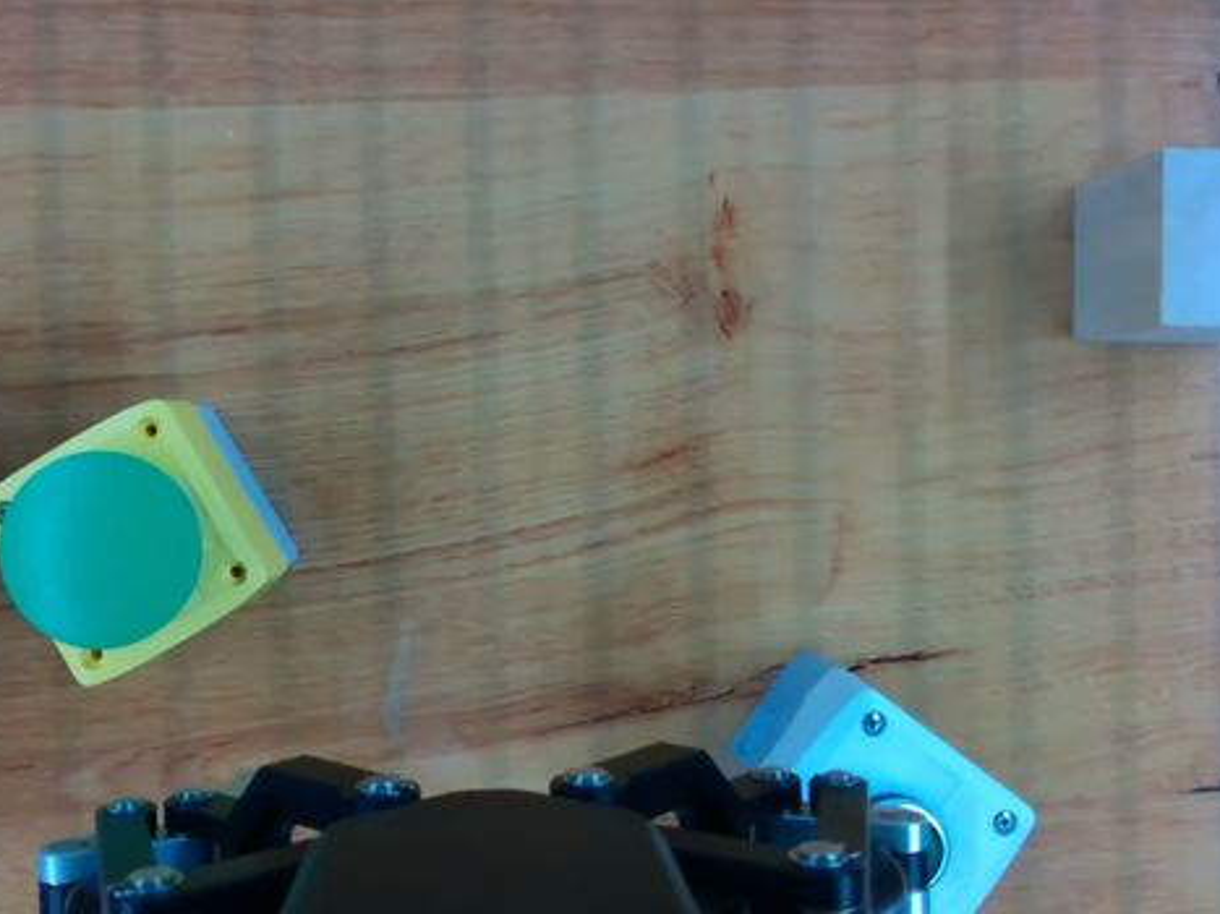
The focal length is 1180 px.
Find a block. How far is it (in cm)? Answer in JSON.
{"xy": [1200, 218], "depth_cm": 38.8}
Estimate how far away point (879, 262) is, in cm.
44.8
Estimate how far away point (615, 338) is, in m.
0.447
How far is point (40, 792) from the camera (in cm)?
44.6
